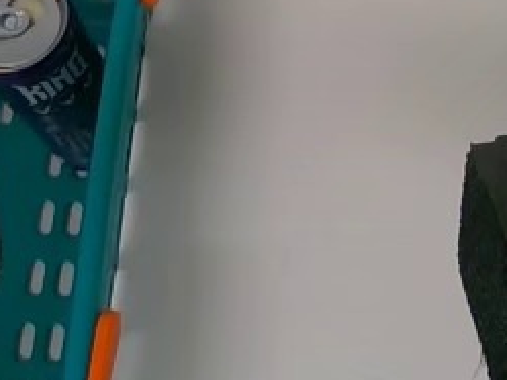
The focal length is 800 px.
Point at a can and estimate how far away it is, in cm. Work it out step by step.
Location: (21, 33)
Endpoints: (9, 97), (83, 27)
Size in pixels = sqrt((83 - 9)**2 + (97 - 27)**2) = 102 px
Real size ~ 4.9 cm
Distance = focal length * real size / size in pixels = 800 * 4.9 / 102 = 38.4 cm
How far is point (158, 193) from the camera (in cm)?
35.8
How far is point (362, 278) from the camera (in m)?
0.34
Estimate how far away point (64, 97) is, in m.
0.40
